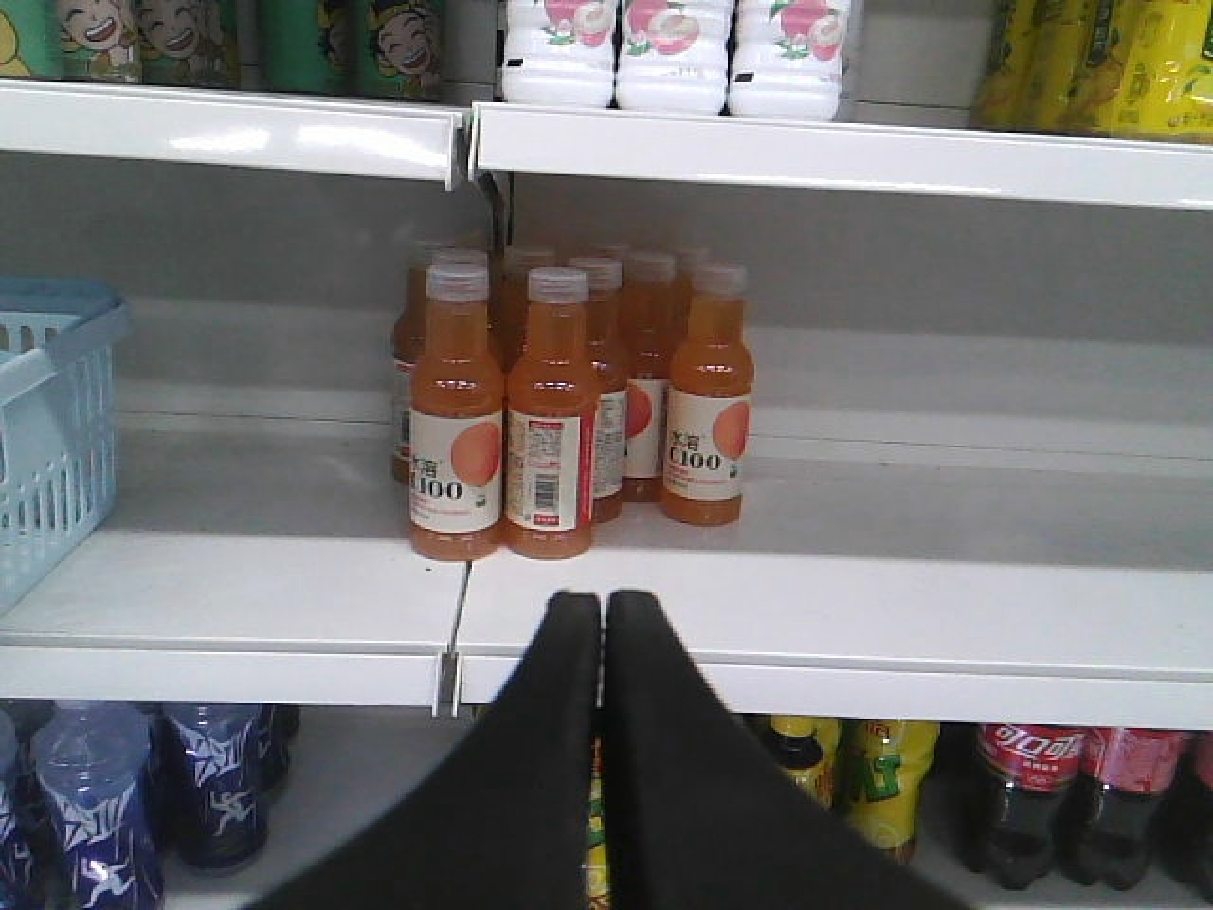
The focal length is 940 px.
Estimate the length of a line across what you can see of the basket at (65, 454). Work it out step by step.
Physical size ~ 18.8 cm
Endpoints: (65, 281), (65, 554)
Apparent size = 554 - 281 = 273 px
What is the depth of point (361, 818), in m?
0.829
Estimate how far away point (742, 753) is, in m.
0.080
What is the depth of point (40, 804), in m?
0.683
